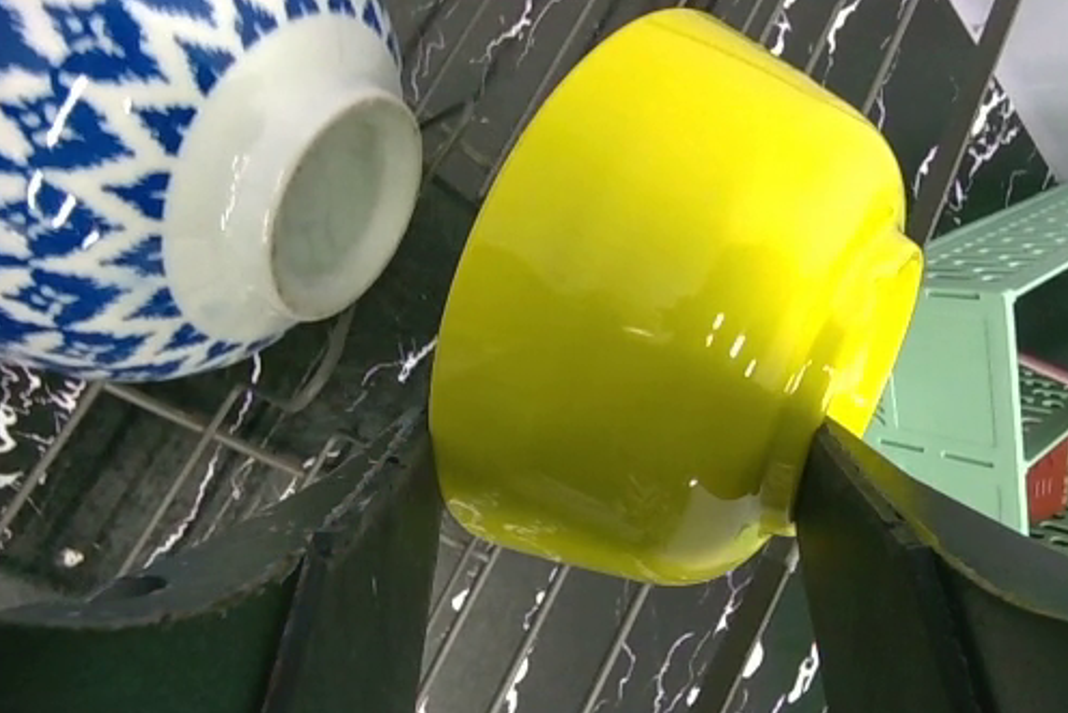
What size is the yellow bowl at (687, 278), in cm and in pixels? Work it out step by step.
Physical size ≈ 9.4 cm
Edge pixels: (569, 562), (783, 63)
Apparent size = √((783 - 569)² + (562 - 63)²) = 543 px
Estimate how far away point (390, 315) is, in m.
0.28
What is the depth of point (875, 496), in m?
0.10
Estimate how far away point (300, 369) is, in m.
0.26
